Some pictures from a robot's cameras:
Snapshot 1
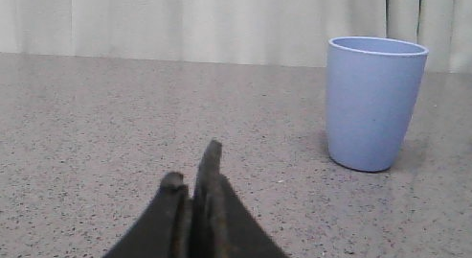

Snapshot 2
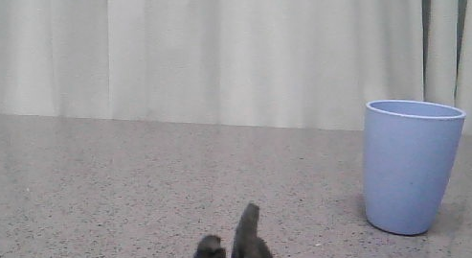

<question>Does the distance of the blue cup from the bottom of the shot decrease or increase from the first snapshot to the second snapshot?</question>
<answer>decrease</answer>
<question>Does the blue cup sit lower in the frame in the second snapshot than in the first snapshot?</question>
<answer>yes</answer>
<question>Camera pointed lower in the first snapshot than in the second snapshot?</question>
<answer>yes</answer>
